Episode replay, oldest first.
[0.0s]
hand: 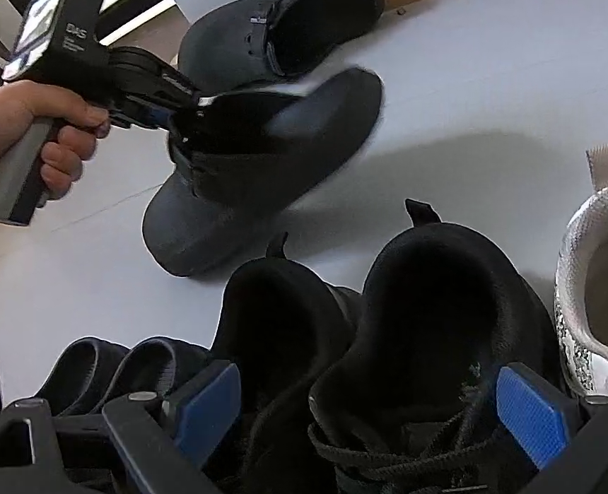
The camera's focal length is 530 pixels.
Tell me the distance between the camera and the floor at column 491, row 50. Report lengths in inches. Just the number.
19.3
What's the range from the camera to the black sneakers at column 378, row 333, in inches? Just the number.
10.6
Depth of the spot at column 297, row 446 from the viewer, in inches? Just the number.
8.8
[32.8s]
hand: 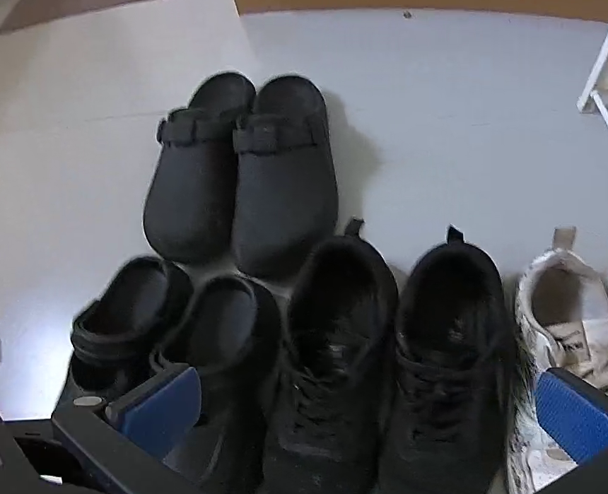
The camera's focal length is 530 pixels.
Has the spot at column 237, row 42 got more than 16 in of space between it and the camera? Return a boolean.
True
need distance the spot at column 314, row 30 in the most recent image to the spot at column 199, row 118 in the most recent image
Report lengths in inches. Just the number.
12.0
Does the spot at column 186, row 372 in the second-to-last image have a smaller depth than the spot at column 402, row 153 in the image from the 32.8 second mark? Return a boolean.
True
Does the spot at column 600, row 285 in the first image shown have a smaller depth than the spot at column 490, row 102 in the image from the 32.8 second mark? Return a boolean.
True
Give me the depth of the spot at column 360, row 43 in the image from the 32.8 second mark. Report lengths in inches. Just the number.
29.3
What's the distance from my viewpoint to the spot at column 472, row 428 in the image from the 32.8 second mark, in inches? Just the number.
15.9
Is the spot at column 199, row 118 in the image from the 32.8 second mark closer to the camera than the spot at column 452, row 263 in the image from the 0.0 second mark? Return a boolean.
False
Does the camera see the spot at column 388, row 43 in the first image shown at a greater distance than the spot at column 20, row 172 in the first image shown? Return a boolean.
True
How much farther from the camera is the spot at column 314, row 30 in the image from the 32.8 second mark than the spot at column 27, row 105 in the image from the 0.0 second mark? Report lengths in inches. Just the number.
19.1
